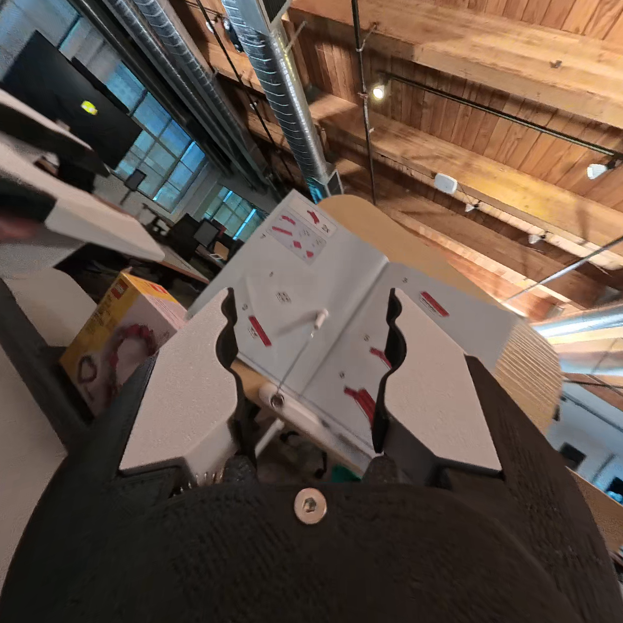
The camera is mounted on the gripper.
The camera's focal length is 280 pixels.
### Judging from the image, how far is the box at pixel (120, 336) from the surface at (176, 407)? Reply in plain English.
Approximately 31.2 centimetres.

### how far away is the booklet at pixel (325, 304) from the camera in this shot
Reply in plain English.
27.3 centimetres.

### Of the surface at (176, 407) and the box at pixel (120, 336), which sits deeper in the scene? Reply in plain English.
The box at pixel (120, 336) is the farther one.

